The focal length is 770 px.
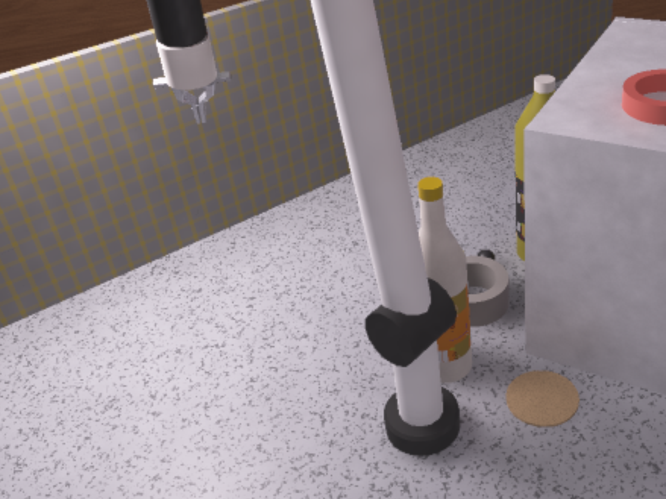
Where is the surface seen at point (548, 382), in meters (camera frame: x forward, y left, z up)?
(1.021, -0.291, -0.181)

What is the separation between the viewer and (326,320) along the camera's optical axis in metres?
1.20

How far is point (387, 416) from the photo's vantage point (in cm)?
98.0

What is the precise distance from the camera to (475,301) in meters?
1.11

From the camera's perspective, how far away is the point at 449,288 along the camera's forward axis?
96.0 cm

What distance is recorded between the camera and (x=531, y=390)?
1.01 m

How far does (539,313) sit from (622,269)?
15.0 centimetres

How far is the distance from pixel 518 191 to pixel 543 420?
1.226 feet

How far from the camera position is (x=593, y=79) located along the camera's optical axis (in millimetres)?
949

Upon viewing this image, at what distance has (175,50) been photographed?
0.91m

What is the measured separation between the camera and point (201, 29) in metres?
0.91

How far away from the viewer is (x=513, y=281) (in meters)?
1.21

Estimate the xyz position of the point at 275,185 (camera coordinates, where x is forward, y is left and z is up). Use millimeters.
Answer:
(1466, 107, 121)

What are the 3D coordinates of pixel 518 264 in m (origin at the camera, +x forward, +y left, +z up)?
(1.238, -0.305, -0.026)
